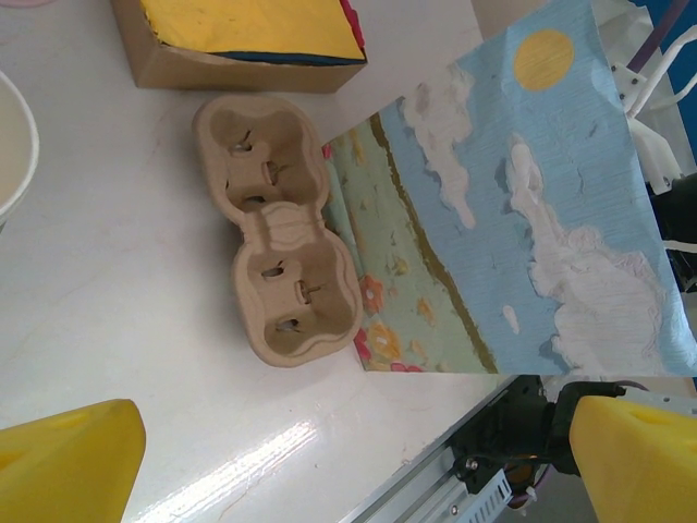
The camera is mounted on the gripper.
Prompt: The arm nudges the lidless cup directly toward the cup carrier. In which image direction does the lidless cup move, right or left?
Response: right

Prompt: Counting items across the picture from one side, which side, right or left, should you count from for the cup carrier to be counted after the lidless cup?
Response: left

Prompt: Which would a tape measure from the camera show a bigger reading for, the cup carrier or the lidless cup?
Response: the cup carrier

